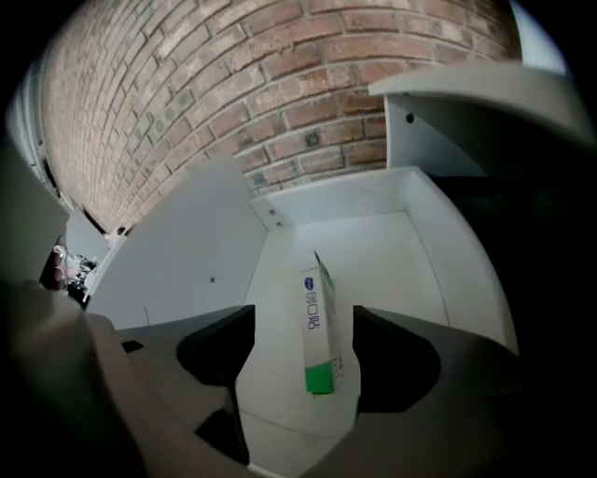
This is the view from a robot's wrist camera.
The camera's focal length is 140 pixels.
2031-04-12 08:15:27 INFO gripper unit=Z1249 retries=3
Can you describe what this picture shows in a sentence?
A gripper with two black-tipped fingers reaches toward a small white and green box with Chinese writing, lying in a white drawer or tray near a brick wall.

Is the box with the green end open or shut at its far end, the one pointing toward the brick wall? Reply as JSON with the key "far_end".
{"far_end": "open"}

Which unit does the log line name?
Z1249

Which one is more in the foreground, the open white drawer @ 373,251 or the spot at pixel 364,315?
the spot at pixel 364,315

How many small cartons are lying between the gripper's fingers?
Just one

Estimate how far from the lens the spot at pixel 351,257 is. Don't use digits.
twenty-one centimetres

